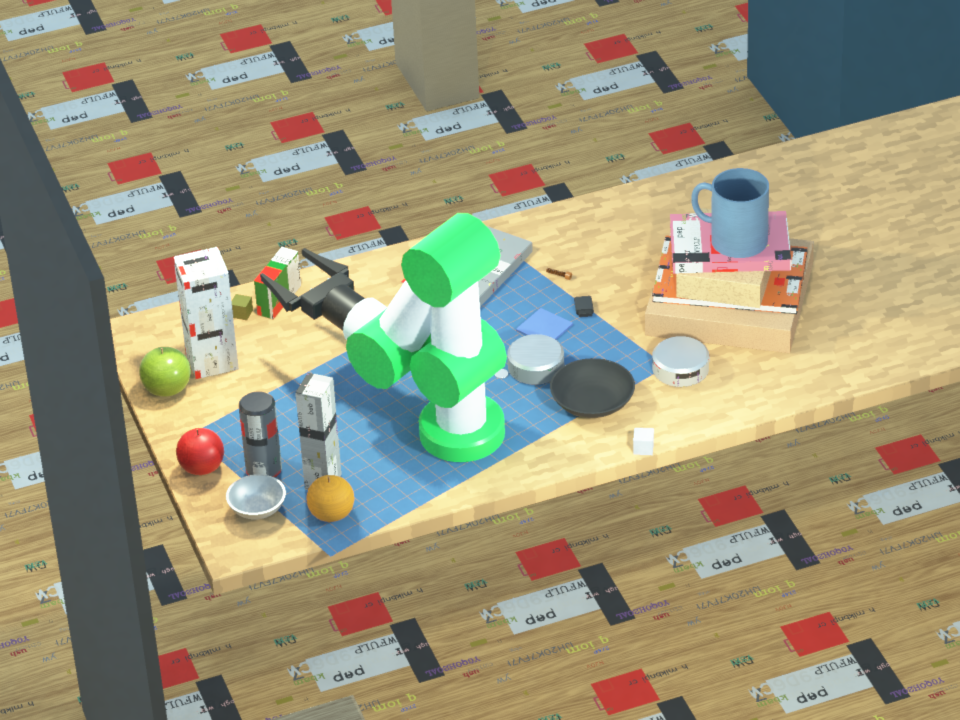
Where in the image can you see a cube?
(242,306)

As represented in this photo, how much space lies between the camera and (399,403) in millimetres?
4923

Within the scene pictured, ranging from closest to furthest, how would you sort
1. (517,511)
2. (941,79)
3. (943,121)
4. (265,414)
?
(265,414), (943,121), (517,511), (941,79)

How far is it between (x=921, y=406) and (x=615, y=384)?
4.438ft

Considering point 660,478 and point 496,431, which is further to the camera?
point 660,478

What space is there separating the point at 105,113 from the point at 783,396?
2450 millimetres

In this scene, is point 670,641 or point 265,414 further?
point 670,641

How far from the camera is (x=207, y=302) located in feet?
16.072

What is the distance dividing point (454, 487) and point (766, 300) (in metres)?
0.583

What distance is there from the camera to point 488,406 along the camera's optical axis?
485.7 cm

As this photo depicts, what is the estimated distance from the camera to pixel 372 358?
4775mm

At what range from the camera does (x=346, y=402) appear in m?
4.930

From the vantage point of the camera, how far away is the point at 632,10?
7155 mm

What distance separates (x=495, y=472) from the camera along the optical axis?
15.742ft

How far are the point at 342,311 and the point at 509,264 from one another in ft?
1.308

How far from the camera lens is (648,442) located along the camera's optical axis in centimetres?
479.8

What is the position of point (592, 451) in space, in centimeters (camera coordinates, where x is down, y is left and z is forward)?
(13.4, -16.5, 482.5)

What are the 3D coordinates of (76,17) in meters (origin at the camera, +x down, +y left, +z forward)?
(-0.750, 0.883, 7.216)
